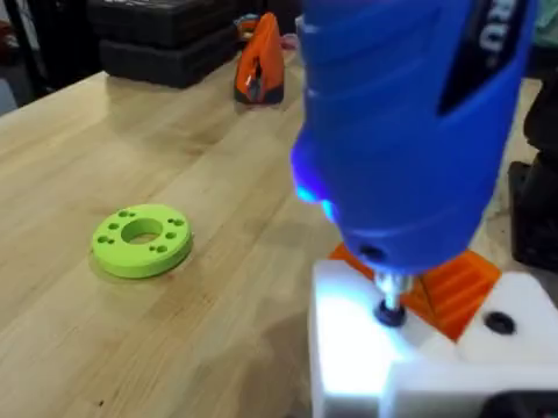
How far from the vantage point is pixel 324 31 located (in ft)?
0.342

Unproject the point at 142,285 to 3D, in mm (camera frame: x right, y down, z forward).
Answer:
(-120, 67, 377)

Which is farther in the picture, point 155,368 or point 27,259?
point 27,259

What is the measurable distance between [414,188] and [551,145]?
368 mm

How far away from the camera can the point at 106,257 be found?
0.378 metres

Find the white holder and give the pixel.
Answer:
(414,360)

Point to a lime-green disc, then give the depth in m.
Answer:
(143, 242), 0.419 m

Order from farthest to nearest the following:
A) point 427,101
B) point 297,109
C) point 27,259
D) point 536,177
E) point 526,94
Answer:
1. point 526,94
2. point 297,109
3. point 536,177
4. point 27,259
5. point 427,101

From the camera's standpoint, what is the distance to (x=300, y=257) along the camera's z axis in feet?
1.350

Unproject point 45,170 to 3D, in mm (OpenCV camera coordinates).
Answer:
(-280, -47, 521)

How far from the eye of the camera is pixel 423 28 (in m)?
0.095

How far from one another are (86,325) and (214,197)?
195mm

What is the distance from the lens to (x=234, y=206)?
0.474m

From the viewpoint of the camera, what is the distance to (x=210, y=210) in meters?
0.465

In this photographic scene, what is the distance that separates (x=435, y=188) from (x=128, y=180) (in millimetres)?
453

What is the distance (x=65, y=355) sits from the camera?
0.320 metres

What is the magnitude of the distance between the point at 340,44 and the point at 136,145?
1.694ft

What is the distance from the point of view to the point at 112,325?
0.342 m

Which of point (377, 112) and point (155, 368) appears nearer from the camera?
point (377, 112)
